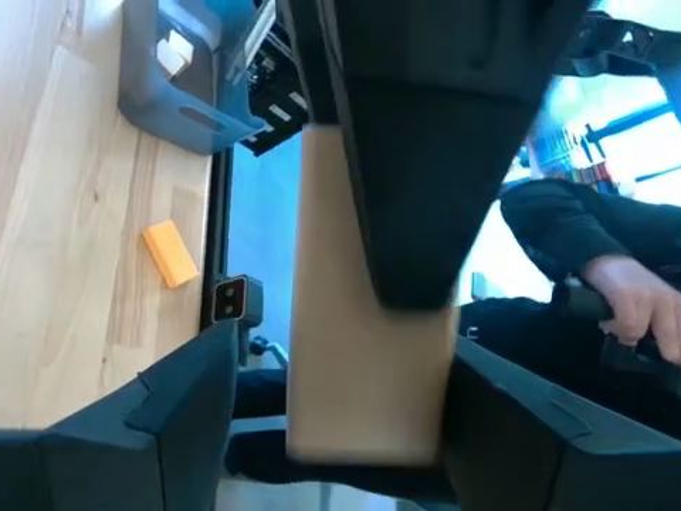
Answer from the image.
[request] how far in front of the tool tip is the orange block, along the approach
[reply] 33.4cm
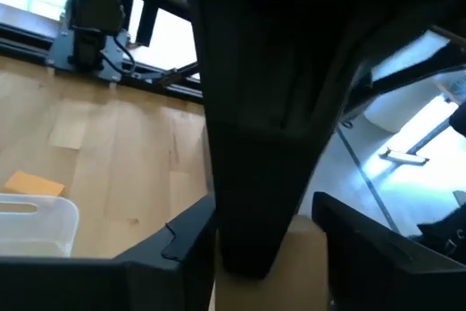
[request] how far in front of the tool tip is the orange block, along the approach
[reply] 24.1cm
